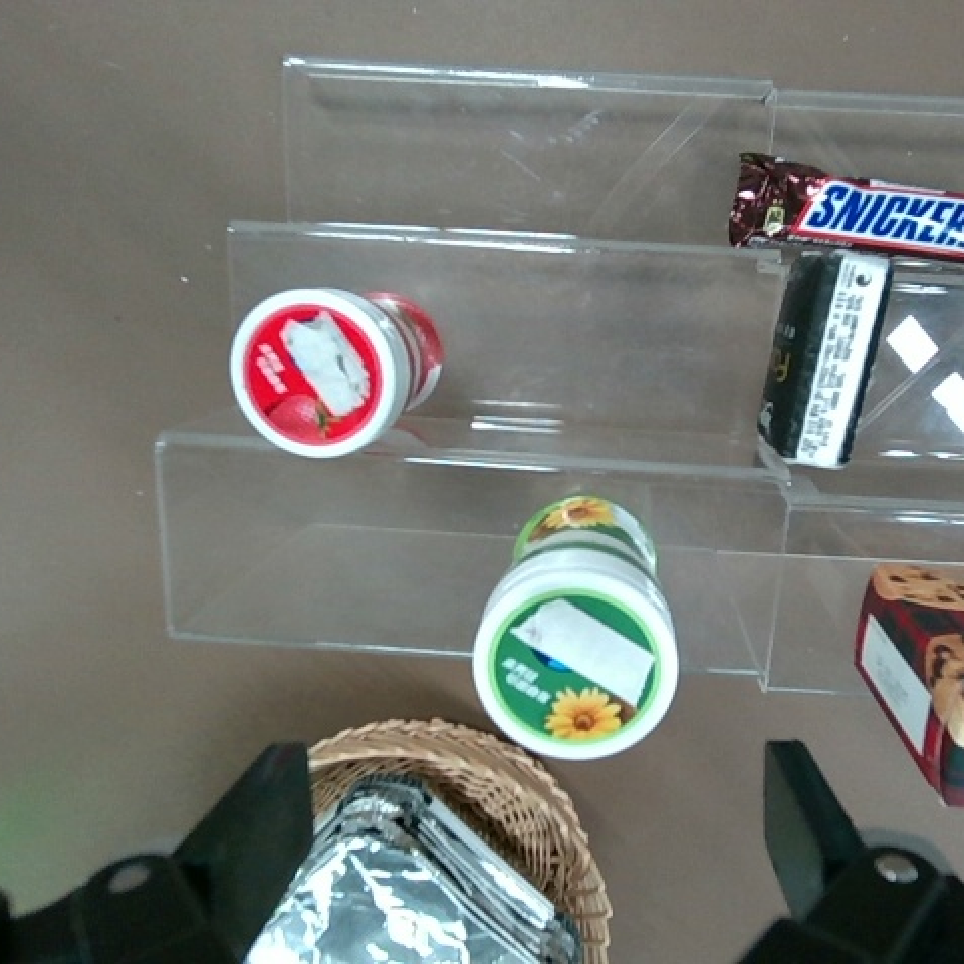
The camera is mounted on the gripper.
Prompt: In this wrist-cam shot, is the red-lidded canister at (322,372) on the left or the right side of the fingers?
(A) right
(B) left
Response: (B) left

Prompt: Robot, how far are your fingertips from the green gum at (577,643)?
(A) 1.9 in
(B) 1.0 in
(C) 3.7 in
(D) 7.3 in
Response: (A) 1.9 in

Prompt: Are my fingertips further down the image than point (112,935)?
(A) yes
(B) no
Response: (B) no

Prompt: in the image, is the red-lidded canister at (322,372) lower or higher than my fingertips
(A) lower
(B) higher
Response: (B) higher

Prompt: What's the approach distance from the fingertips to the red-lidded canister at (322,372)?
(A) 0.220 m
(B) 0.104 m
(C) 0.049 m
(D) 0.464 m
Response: (B) 0.104 m

